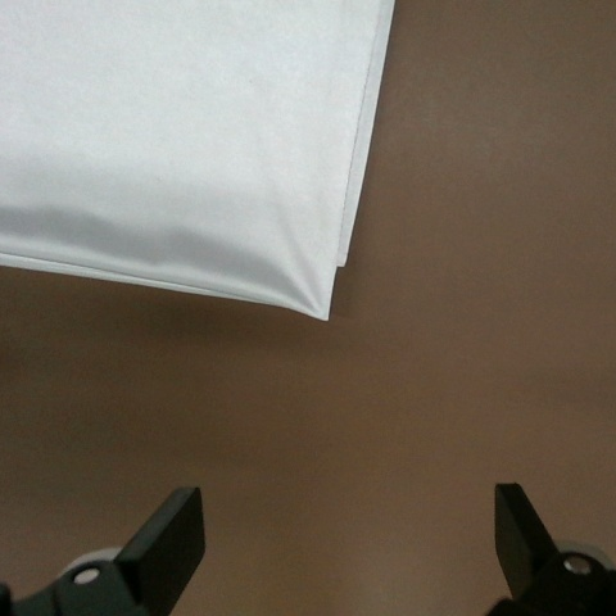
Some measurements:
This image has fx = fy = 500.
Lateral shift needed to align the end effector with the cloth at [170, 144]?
It's 13.4 centimeters left.
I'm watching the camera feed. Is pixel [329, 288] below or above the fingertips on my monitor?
In the photo, pixel [329, 288] is above the fingertips.
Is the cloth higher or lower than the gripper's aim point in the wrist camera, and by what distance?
Should be 15.3 centimeters up.
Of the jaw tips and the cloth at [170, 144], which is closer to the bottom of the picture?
The jaw tips are closer to the bottom edge than the cloth at [170, 144].
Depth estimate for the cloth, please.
About 34.1 centimeters from the camera.
